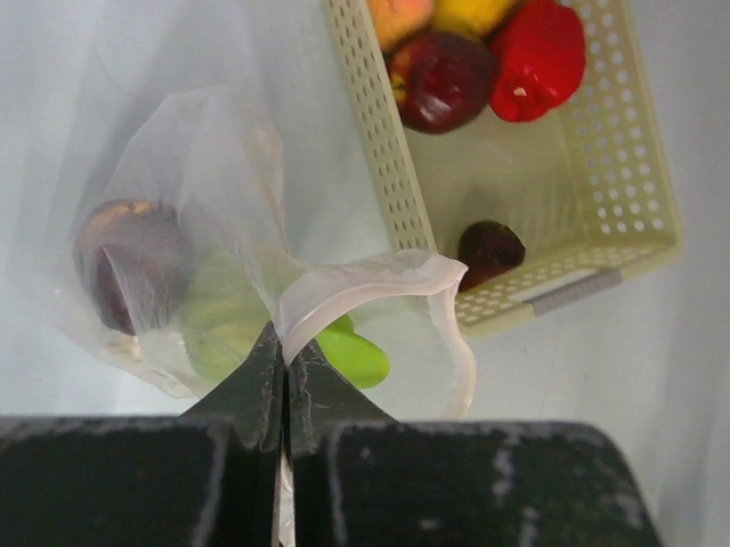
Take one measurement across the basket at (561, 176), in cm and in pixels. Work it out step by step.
Real size ≈ 21.6 cm
Edges: (372, 175), (651, 108)
Apparent size = √((651 − 372)² + (175 − 108)²) = 287 px
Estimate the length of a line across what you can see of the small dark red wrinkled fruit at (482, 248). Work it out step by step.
Real size ≈ 4.6 cm
Edges: (471, 224), (495, 276)
Apparent size = √((495 − 471)² + (276 − 224)²) = 57 px
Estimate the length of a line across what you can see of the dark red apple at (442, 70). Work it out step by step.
Real size ≈ 7.1 cm
Edges: (429, 30), (461, 126)
Apparent size = √((461 − 429)² + (126 − 30)²) = 101 px
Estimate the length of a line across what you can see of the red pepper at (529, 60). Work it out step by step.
Real size ≈ 6.8 cm
Edges: (498, 60), (585, 62)
Apparent size = √((585 − 498)² + (62 − 60)²) = 87 px
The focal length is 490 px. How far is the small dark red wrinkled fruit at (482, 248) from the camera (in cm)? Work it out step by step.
Depth = focal length × real size / apparent size = 490 × 4.6 / 57 = 39.5 cm
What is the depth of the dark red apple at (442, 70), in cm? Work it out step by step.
Depth = focal length × real size / apparent size = 490 × 7.1 / 101 = 34.4 cm
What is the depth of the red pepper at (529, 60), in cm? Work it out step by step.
Depth = focal length × real size / apparent size = 490 × 6.8 / 87 = 38.3 cm
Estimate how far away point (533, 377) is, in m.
0.447
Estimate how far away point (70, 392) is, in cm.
35.5
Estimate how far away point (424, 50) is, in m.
0.346
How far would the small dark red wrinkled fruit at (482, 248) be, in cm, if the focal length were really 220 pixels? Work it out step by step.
Depth = focal length × real size / apparent size = 220 × 4.6 / 57 = 17.8 cm
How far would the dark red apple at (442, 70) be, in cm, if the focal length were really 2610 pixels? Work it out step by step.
Depth = focal length × real size / apparent size = 2610 × 7.1 / 101 = 183.5 cm
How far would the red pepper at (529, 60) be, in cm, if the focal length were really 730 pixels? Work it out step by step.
Depth = focal length × real size / apparent size = 730 × 6.8 / 87 = 57.1 cm
